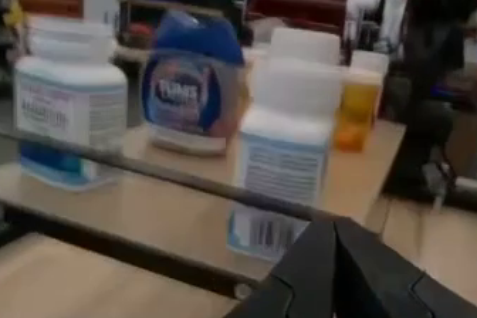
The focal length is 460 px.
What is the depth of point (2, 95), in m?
3.637
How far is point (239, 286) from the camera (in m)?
0.185
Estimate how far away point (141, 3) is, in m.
4.407
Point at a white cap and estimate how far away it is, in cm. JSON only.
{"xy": [311, 46], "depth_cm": 26.8}
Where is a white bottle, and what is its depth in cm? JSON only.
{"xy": [68, 83], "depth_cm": 21.6}
